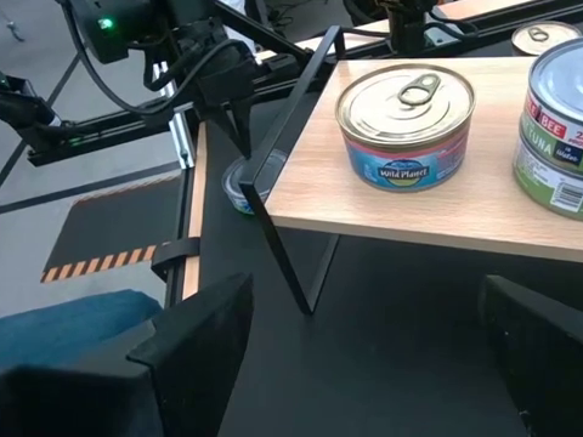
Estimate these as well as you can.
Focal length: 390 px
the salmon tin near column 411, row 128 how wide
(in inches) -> 3.0 in
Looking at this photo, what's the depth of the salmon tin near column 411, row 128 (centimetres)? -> 23.0 cm
